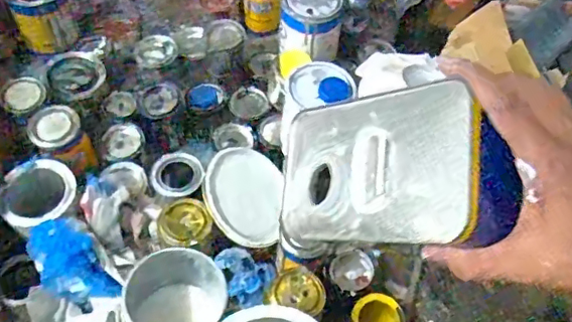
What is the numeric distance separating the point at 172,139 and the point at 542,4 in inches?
26.99

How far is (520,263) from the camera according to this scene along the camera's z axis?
1.137 ft

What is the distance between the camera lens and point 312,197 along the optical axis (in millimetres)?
427

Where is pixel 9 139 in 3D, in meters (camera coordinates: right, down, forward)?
(-0.396, -0.031, 0.817)

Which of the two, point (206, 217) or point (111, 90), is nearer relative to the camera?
point (206, 217)

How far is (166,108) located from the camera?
3.028ft

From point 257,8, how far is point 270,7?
0.094ft

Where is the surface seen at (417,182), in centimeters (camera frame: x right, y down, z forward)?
(8.4, 1.4, 36.0)

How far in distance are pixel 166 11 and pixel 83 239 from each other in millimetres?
556

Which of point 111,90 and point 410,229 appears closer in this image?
point 410,229

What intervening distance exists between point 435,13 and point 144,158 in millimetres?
540

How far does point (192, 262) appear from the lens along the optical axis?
476 mm

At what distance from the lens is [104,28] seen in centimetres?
106.7

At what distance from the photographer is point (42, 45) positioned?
3.358ft

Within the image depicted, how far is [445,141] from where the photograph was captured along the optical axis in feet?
1.139

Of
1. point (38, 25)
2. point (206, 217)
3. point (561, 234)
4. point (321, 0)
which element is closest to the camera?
point (561, 234)

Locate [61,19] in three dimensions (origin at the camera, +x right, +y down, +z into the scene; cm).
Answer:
(-40.9, -25.8, 103.4)

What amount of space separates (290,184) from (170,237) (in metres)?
0.363

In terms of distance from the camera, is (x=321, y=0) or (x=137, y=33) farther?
(x=137, y=33)

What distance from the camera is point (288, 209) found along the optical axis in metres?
0.443

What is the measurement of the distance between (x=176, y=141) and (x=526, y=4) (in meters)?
0.676

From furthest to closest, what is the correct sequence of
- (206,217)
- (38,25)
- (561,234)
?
(38,25) > (206,217) > (561,234)

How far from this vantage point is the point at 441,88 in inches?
14.02
